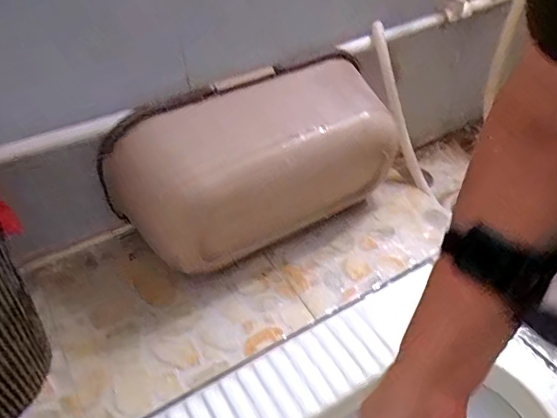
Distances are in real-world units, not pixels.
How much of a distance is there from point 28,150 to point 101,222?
7.53 inches

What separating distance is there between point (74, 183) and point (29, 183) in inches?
2.22

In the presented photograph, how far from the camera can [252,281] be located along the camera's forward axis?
0.71 metres

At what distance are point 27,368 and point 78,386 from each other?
0.07 m

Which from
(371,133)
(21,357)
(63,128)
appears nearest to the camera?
(21,357)

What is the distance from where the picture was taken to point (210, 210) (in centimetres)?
60.7

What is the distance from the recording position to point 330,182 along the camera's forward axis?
27.44 inches

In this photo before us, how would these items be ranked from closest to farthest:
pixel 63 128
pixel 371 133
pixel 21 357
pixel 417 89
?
pixel 21 357
pixel 63 128
pixel 371 133
pixel 417 89

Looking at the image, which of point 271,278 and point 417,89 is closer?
point 271,278

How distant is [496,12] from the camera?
3.314ft

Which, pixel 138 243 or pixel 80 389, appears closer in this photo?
pixel 80 389

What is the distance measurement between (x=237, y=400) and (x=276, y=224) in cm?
23.5

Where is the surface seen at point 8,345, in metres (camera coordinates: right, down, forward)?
(-0.280, 0.142, 0.518)

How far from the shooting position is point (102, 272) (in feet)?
2.33

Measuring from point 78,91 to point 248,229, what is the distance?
0.27 m

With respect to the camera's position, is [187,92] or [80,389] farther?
[187,92]

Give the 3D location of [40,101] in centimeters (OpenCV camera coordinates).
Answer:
(-26.9, -12.1, 56.1)

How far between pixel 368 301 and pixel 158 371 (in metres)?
0.29

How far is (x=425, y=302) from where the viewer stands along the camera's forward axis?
36.8 cm

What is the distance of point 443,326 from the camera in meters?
0.35

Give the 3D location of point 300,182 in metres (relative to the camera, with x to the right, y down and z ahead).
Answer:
(0.029, -0.035, 0.662)

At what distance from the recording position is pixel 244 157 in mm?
602

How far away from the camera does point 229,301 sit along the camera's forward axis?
0.68 m
